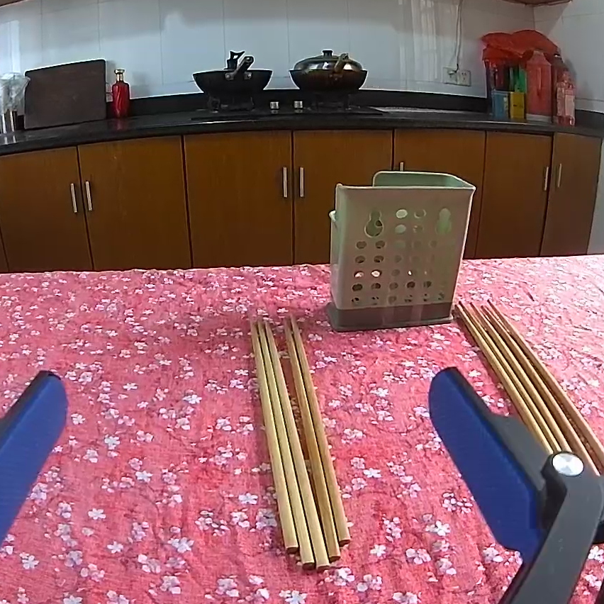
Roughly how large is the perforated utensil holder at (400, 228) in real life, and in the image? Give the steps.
Actual span ≈ 15.4 cm
Opposite edges: (399, 326), (402, 171)
Span in the image = √((402 - 399)² + (326 - 171)²) = 155 px
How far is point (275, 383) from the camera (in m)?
0.33
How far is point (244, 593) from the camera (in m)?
0.17
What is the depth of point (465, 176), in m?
1.54
